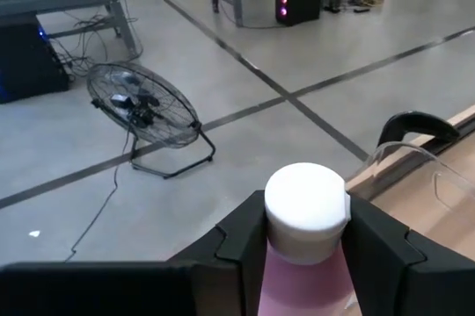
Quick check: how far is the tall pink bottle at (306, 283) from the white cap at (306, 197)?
roughly 3.1 cm
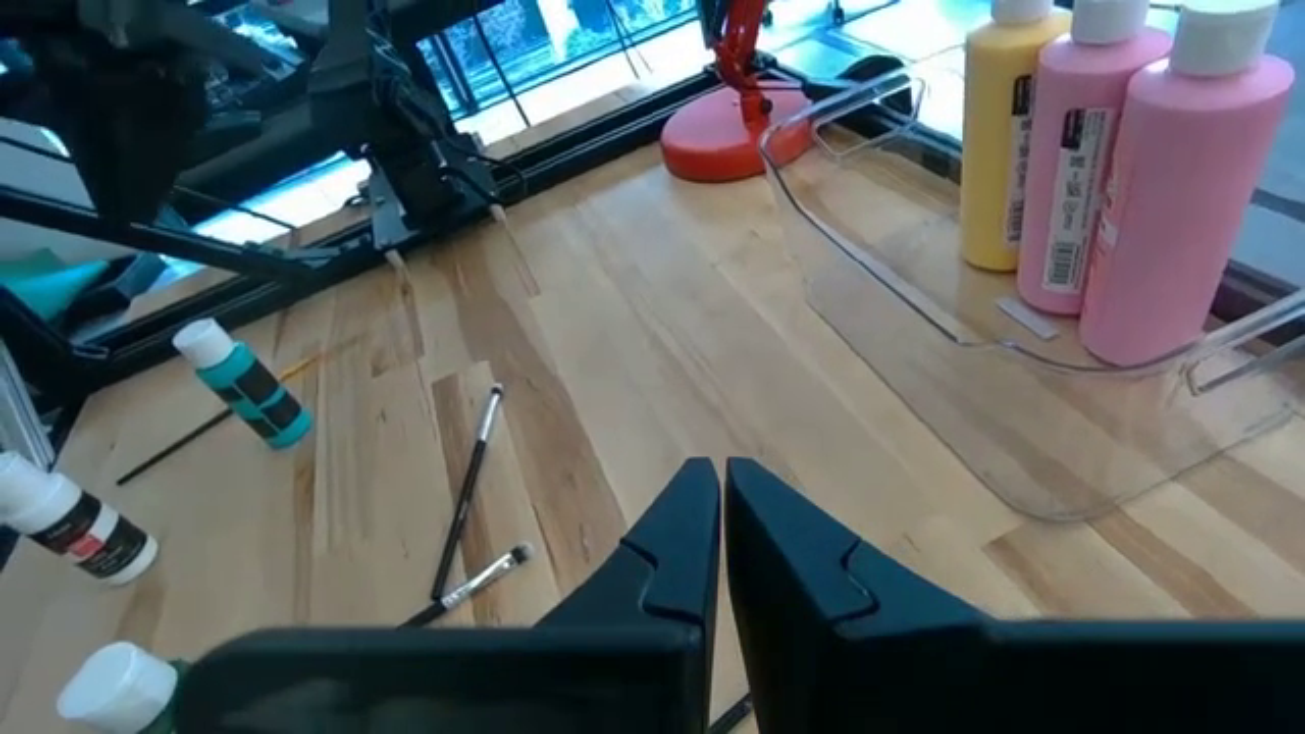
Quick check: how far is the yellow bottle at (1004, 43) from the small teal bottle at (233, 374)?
roughly 48.3 cm
